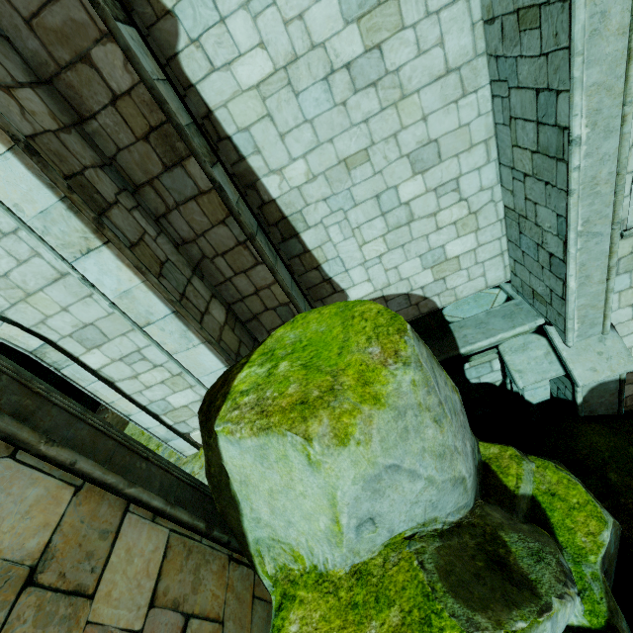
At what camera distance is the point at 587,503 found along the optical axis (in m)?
3.43

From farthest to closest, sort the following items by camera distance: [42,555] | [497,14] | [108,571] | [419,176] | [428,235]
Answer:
[428,235], [419,176], [497,14], [108,571], [42,555]

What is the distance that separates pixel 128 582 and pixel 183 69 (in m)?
5.05

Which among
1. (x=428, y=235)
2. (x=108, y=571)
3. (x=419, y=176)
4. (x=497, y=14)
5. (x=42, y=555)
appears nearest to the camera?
(x=42, y=555)

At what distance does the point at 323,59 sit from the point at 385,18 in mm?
805

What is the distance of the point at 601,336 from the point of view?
482 cm

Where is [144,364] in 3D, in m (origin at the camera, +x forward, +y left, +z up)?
(4.81, 2.61, -0.73)

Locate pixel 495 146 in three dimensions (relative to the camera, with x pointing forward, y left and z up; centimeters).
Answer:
(459, -259, 246)

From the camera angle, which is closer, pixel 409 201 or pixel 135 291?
pixel 135 291

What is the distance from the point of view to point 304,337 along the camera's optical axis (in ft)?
9.98

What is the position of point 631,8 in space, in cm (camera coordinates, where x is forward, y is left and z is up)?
(258, -257, 252)

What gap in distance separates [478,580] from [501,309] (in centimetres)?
463

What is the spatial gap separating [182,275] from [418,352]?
3.19 meters

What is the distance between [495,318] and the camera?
5.68 m

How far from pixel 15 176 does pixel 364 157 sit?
3953 mm

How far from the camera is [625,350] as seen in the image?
4707mm

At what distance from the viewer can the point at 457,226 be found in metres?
5.28

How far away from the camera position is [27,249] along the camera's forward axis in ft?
11.9

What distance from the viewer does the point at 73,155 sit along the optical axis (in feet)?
10.6

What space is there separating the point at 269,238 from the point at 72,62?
289 cm

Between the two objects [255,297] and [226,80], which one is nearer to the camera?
[226,80]

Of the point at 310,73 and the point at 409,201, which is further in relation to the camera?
the point at 409,201

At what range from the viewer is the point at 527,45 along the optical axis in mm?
3152
